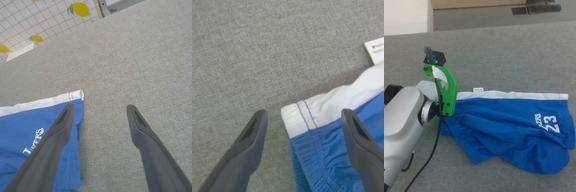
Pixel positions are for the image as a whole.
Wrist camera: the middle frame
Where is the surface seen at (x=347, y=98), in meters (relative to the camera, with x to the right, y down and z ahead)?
(0.043, 0.002, 0.135)

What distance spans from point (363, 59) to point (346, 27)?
0.094 ft

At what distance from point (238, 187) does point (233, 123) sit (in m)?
0.08

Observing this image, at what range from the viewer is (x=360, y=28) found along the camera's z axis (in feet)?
0.48

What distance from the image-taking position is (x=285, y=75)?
5.75 inches

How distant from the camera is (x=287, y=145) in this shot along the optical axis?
0.14m

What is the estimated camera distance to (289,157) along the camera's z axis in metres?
0.15

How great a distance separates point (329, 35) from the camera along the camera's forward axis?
147 millimetres

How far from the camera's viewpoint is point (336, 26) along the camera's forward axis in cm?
14.7

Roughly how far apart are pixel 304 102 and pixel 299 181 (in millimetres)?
56

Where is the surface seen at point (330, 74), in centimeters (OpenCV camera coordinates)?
(3.3, -1.7, 14.5)

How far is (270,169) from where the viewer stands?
146mm

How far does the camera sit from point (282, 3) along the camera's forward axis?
0.15m

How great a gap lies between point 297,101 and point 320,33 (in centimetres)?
5.6
